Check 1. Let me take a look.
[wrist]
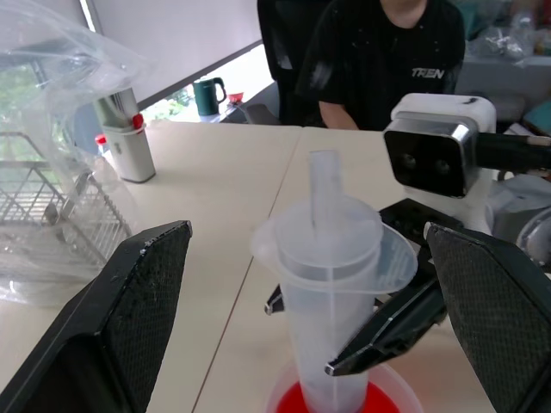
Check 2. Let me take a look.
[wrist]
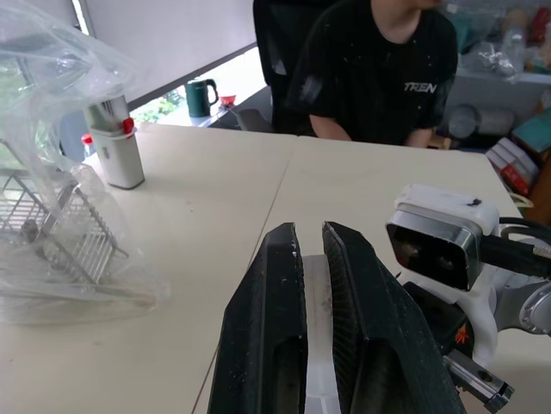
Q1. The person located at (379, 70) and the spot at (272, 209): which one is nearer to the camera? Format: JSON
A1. {"value": "spot at (272, 209)"}

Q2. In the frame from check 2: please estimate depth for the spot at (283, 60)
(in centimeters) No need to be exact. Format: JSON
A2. {"value_cm": 116}

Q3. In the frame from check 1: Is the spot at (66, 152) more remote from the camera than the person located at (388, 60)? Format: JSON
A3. {"value": false}

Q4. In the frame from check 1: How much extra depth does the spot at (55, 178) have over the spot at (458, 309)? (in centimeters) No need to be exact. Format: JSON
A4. {"value_cm": 23}

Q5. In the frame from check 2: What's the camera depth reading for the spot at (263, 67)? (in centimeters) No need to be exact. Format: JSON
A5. {"value_cm": 118}

